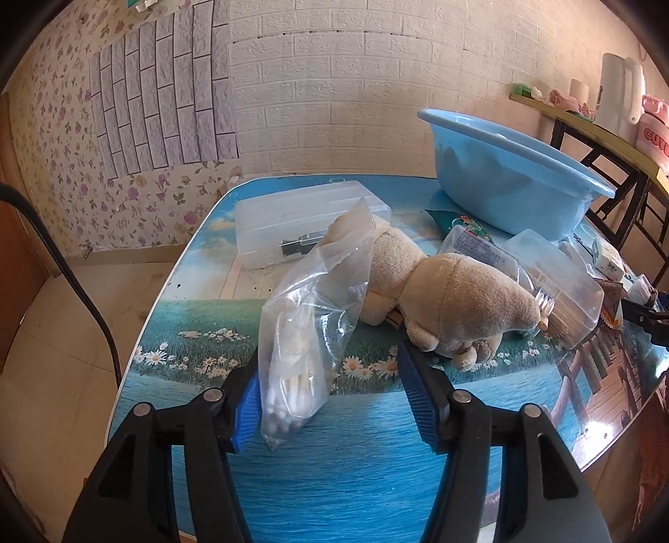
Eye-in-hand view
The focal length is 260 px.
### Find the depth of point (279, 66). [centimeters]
52.8 centimeters

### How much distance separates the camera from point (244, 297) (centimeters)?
15.7 centimeters

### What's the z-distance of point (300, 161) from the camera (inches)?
29.5 inches

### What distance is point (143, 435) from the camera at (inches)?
1.9 inches

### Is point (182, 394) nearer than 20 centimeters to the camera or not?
yes

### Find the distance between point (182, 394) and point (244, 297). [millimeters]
73 millimeters

